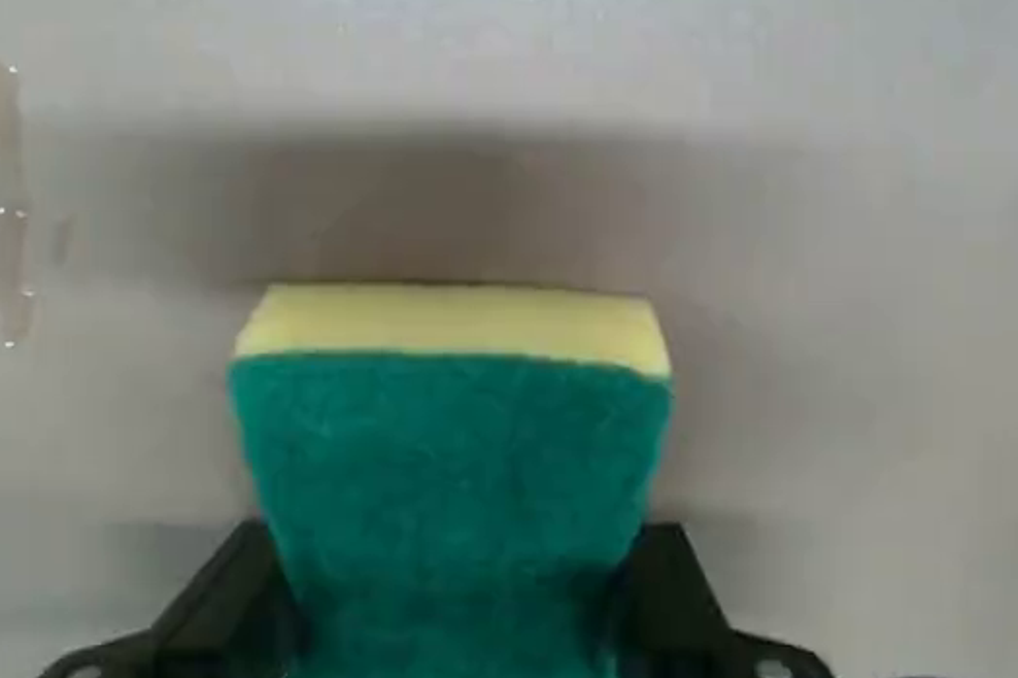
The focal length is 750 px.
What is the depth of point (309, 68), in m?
0.13
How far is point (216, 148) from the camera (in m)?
0.13
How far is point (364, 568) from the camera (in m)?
0.12
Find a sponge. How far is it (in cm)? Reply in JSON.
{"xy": [451, 443], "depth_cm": 11.4}
